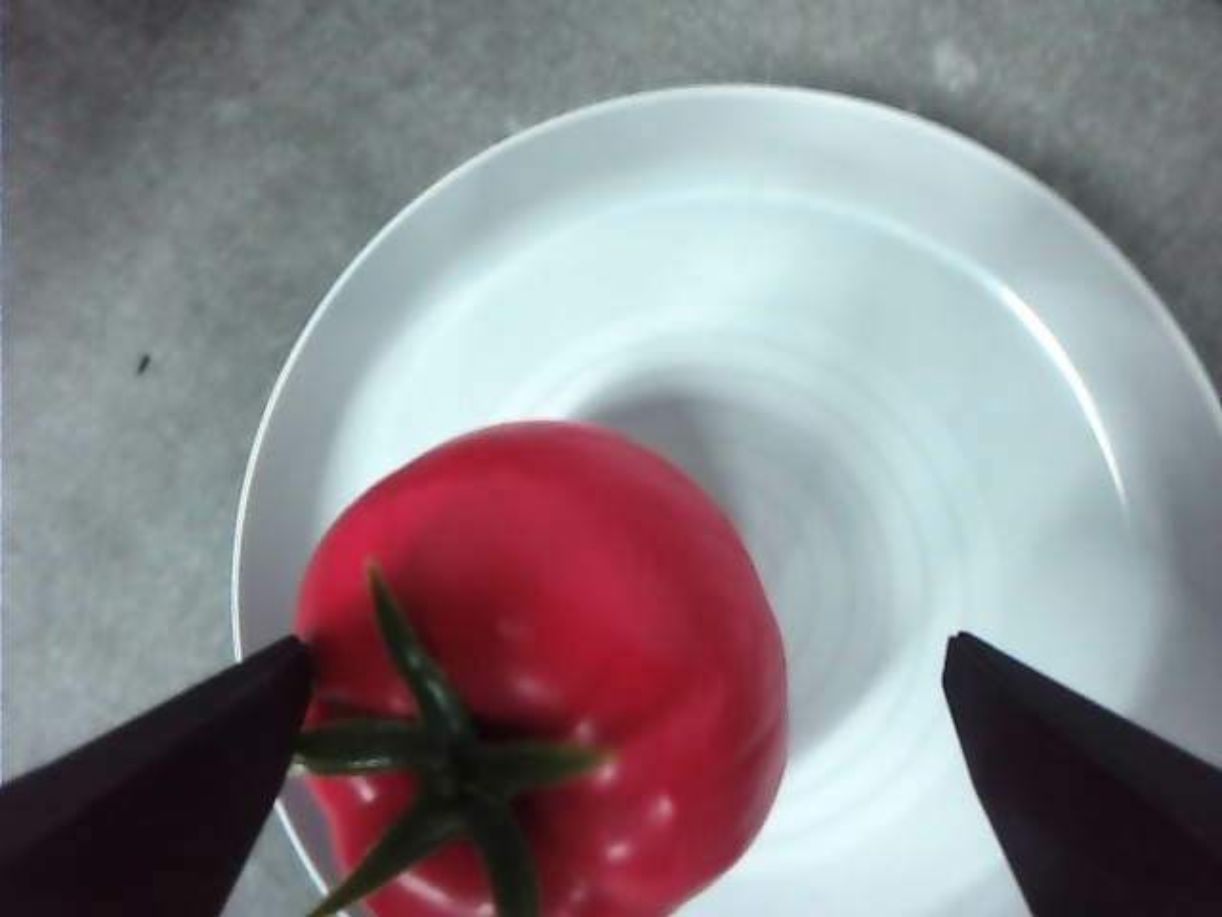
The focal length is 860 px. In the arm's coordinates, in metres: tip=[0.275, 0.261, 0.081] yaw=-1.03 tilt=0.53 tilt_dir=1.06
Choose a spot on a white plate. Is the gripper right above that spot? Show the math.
White plate: pixel (944, 409)
Spot straight below the gripper: (633, 662)
Error right in the picture: about 0.045 m
Error up in the picture: about 0.042 m
Picture right, in the arm's axes = (cos(yaw), sin(yaw)) = (cos(-1.03), sin(-1.03)) = (0.515, -0.857)
Picture up, in the arm's axes = (-sin(yaw), cos(yaw)) = (0.857, 0.515)
Move = error right * picture right + error up * picture up = 0.045 * (0.515, -0.857) + 0.042 * (0.857, 0.515) = (0.059, -0.017) m
Goal = tip + move = (0.275, 0.261) + (0.059, -0.017) = (0.334, 0.244) m
Length of the move = sqrt(0.059^2 + (-0.017)^2) = 0.061 m
Lined up (within 0.02 m)? 0.061 >= 0.02, so no
